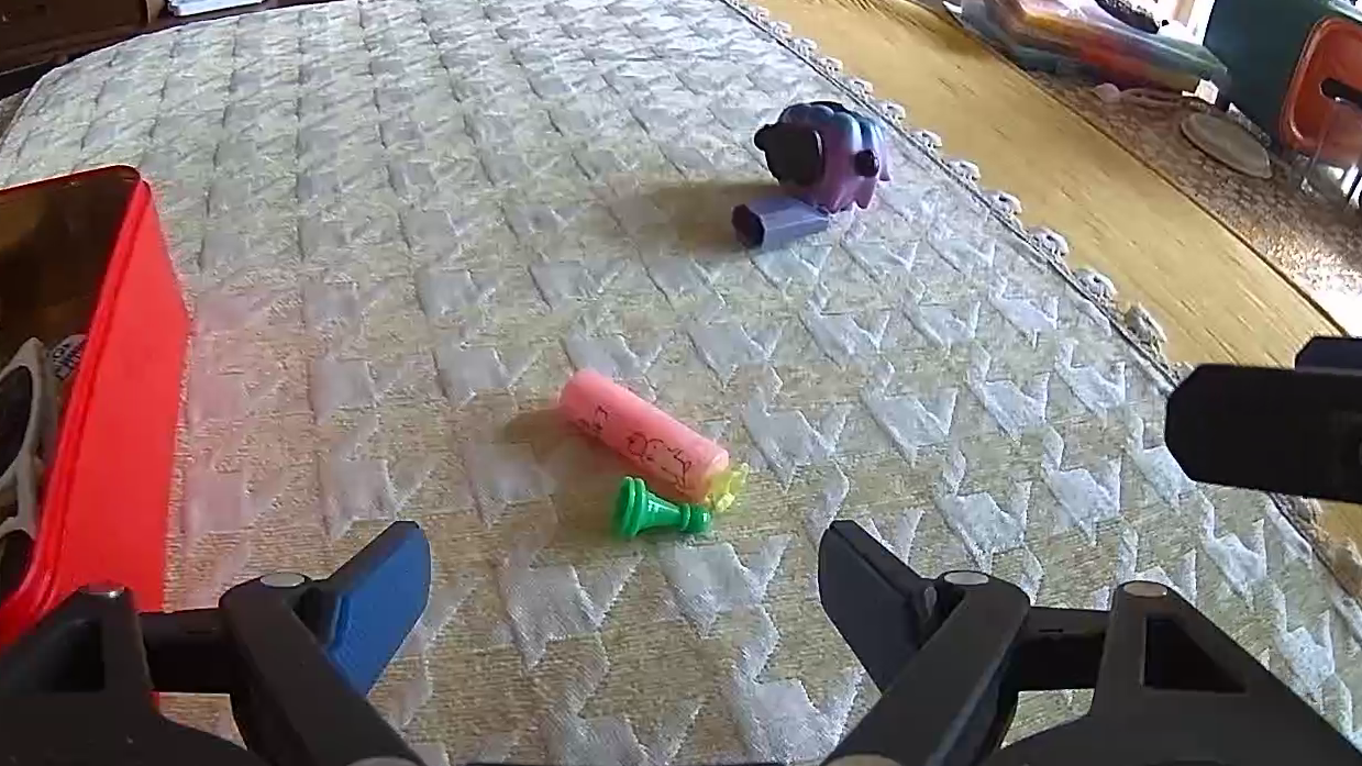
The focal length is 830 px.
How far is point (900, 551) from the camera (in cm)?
21.9
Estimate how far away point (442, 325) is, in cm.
28.1
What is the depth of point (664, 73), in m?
0.47
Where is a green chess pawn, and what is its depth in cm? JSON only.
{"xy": [643, 511], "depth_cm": 21.4}
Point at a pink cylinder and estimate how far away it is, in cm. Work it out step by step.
Pixel: (655, 442)
Opposite edges: (563, 390), (734, 493)
Size in pixels = sqrt((734 - 563)^2 + (493 - 390)^2) = 200 px
Real size ≈ 5.9 cm
Depth = focal length * real size / size in pixels = 830 * 5.9 / 200 = 24.5 cm
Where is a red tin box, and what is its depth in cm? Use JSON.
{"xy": [118, 402], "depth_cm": 18.4}
